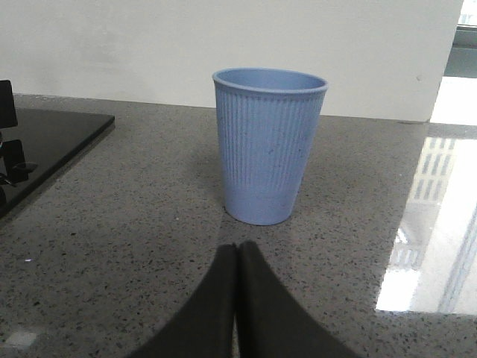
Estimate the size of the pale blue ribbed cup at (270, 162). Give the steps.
Physical size ≈ 12.4 cm
Opposite edges: (270, 68), (270, 224)
Size in pixels = 224 − 68 = 156 px
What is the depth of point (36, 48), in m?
0.553
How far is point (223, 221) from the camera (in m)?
0.282
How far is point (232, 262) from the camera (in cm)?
9.4
